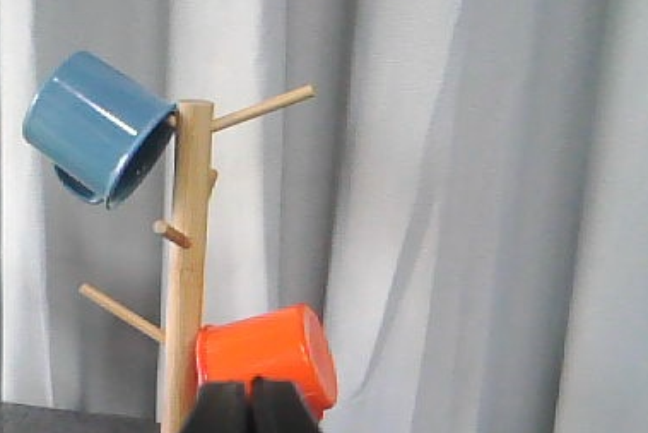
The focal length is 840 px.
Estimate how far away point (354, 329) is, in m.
0.65
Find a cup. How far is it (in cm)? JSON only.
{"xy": [96, 122], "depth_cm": 47.9}
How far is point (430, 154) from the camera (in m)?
0.59
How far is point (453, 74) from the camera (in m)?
0.57
